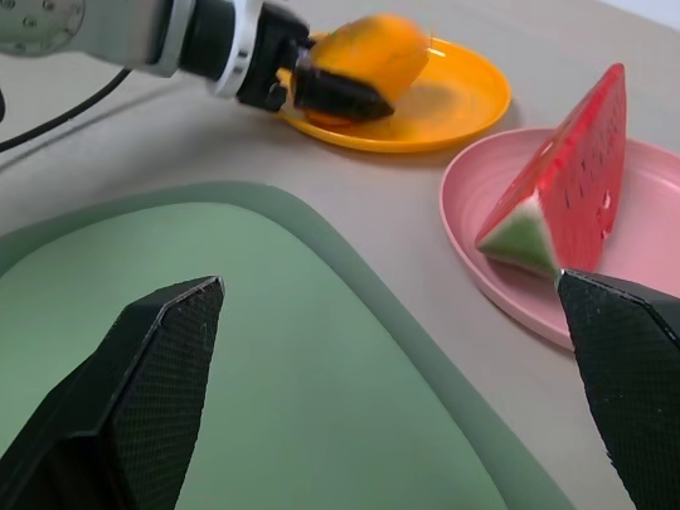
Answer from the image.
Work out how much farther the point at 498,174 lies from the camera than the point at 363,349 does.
It's 3.6 inches deeper.
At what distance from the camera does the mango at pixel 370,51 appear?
It's roughly 13.0 inches from the lens.
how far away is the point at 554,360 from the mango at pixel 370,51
Roughly 8.9 inches.
